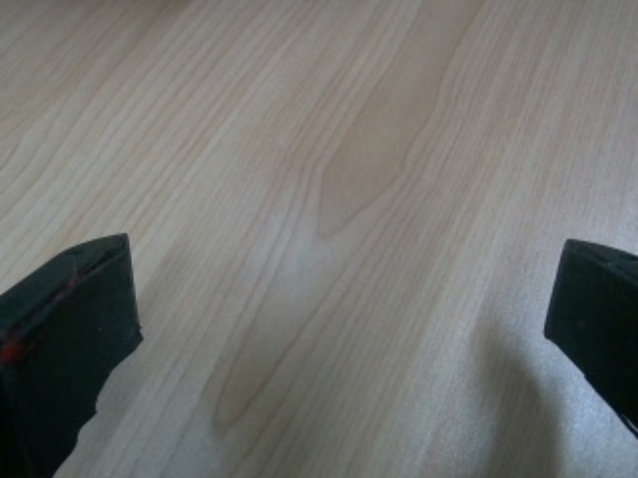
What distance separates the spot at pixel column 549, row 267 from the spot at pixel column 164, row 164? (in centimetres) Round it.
around 13 centimetres
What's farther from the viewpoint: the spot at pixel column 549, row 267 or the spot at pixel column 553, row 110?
the spot at pixel column 553, row 110
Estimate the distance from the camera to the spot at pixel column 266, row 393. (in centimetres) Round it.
around 11 centimetres
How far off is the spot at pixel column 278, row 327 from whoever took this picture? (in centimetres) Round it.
around 12 centimetres
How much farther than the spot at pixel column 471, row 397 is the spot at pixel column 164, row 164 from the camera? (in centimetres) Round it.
around 5 centimetres
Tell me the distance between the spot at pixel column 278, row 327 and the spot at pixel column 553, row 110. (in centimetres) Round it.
around 11 centimetres
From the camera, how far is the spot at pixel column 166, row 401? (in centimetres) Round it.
around 11 centimetres
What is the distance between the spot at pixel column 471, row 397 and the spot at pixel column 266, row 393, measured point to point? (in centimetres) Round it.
around 5 centimetres
